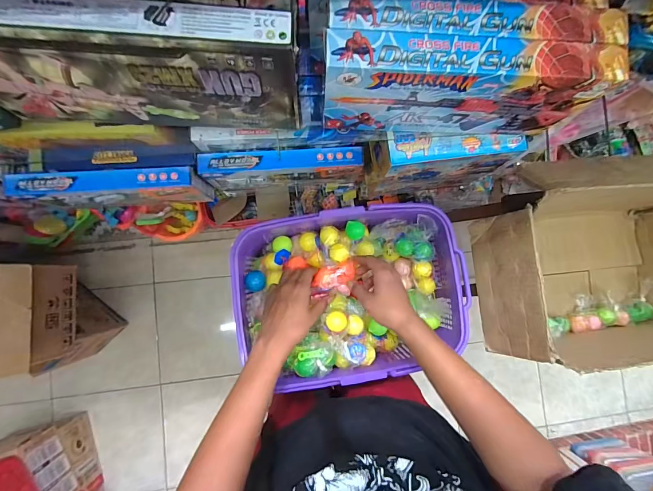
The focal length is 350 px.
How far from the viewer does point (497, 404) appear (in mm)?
424

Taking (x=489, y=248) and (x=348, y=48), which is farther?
(x=489, y=248)

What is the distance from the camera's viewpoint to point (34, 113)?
22.19 inches

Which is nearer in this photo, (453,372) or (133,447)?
(453,372)

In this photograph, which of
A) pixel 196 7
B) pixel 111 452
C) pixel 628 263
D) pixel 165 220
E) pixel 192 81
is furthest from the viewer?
pixel 111 452

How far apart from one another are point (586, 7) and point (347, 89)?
1.110 feet

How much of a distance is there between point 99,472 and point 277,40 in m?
1.626

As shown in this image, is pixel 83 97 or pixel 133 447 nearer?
pixel 83 97

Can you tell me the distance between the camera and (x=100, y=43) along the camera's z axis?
16.31 inches

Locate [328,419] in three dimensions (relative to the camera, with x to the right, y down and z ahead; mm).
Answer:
(5, 257, 514)

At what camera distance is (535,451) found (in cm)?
38.5

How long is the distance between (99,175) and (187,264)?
0.801 meters

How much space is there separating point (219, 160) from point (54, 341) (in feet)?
2.396

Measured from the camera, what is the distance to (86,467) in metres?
1.304

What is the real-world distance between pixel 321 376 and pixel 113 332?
1081mm

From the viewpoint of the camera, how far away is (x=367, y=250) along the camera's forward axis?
661 mm

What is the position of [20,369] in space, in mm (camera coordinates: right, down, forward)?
(-735, 300, 896)

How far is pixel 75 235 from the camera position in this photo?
127.9cm

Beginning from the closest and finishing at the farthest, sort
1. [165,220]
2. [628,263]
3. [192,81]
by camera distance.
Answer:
[192,81], [628,263], [165,220]

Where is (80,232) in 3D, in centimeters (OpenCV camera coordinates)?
(-85.8, -4.5, 128.7)

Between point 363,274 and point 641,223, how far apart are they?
0.710 m

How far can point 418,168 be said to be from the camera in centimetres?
68.7

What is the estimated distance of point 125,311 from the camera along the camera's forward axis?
141.9 cm
